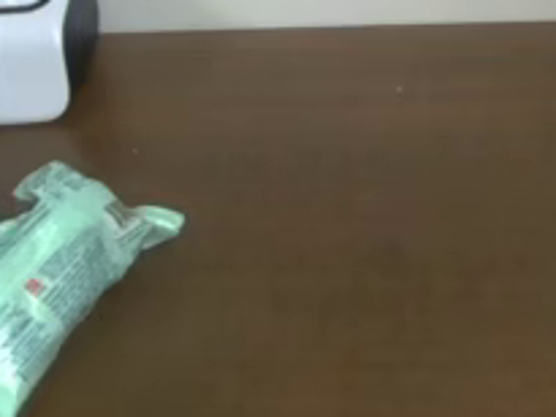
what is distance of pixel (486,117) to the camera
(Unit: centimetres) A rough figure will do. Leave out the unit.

50

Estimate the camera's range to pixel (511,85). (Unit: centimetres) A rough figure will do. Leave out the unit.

53

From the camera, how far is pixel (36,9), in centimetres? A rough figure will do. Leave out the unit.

53

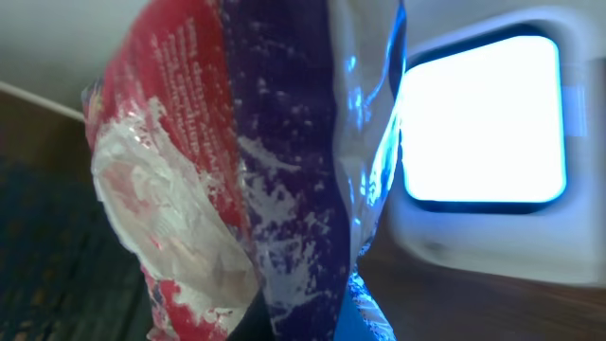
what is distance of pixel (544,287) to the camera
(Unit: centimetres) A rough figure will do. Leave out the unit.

17

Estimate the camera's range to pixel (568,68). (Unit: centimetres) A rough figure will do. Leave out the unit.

13

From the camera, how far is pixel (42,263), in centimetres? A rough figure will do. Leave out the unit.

34

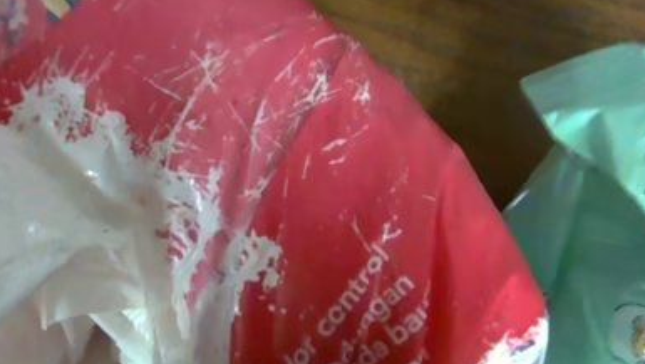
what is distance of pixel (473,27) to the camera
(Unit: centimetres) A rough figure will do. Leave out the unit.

15

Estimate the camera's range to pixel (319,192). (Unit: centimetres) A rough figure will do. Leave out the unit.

8

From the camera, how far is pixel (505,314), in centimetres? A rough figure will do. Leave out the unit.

8

